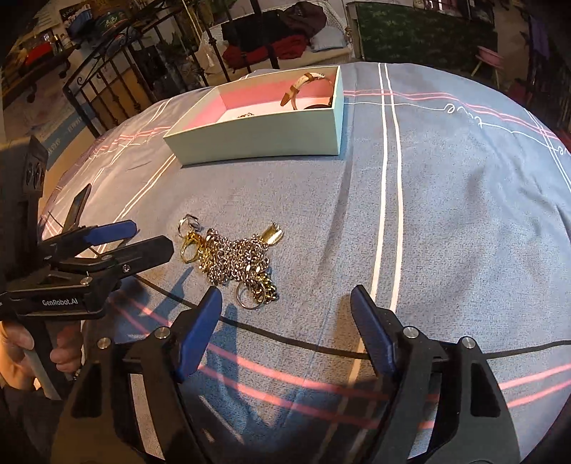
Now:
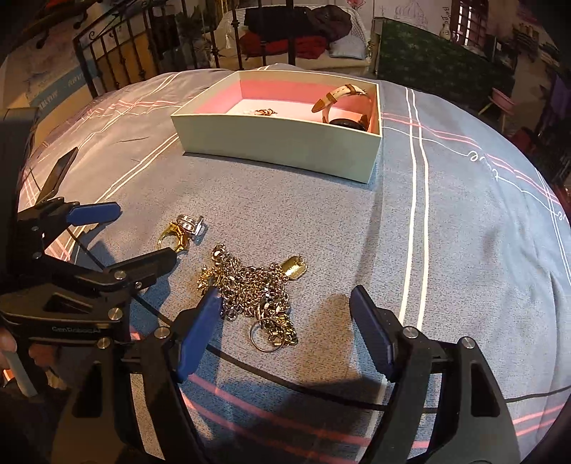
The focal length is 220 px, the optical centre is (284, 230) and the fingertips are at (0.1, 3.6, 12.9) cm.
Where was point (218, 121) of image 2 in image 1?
[202, 132]
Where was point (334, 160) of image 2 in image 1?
[305, 141]
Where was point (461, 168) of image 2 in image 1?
[437, 121]
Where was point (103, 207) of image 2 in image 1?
[119, 225]
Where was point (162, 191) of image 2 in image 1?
[166, 201]
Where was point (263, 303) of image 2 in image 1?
[246, 267]
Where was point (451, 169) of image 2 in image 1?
[425, 124]
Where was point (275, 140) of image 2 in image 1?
[250, 137]
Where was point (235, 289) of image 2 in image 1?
[224, 260]
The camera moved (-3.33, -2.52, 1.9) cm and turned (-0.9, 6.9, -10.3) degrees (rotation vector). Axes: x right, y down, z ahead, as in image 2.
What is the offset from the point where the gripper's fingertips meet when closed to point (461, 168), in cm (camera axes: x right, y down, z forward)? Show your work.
Match in image 1: (437, 121)
Lens distortion: too large to triangulate
Depth ≈ 19.0 cm
Right of the camera ≈ 20.9 cm
Down from the camera ≈ -7.4 cm
Offset = (right, down, depth) - fingertips = (20.9, -7.4, 19.0) - (0.1, 3.6, 12.9) = (20.8, -11.0, 6.1) cm
Between the fingers? no
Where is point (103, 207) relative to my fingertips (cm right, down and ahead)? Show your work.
Match in image 1: (119, 225)
Lens distortion: too large to triangulate
Depth ≈ 15.1 cm
Right of the camera ≈ -16.7 cm
Down from the camera ≈ -2.1 cm
Offset = (right, down, depth) - fingertips = (-16.7, -2.1, 15.1) - (0.1, 3.6, 12.9) = (-16.8, -5.7, 2.2) cm
Between the fingers? no
